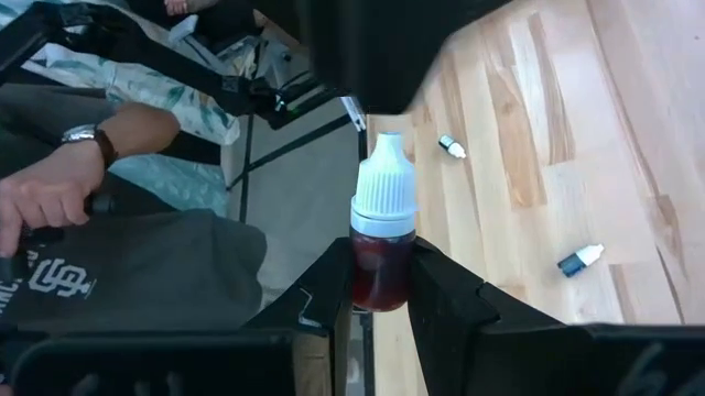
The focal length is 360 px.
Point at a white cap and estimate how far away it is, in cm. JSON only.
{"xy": [382, 218], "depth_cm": 8.9}
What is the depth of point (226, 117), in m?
2.953
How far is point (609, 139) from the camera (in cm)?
41.3
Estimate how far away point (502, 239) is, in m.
0.461
